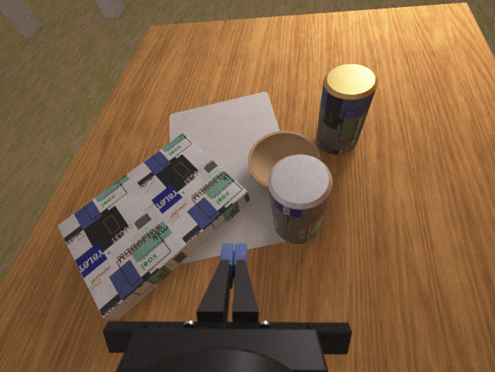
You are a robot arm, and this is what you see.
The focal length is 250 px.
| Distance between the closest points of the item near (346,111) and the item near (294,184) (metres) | 0.097 |
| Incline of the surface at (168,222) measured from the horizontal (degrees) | 0 |
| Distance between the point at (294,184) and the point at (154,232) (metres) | 0.211 |
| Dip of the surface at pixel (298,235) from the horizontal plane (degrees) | 90 |
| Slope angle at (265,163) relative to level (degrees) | 26 |
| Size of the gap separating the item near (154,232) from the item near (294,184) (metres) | 0.044 |
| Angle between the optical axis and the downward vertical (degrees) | 31 |
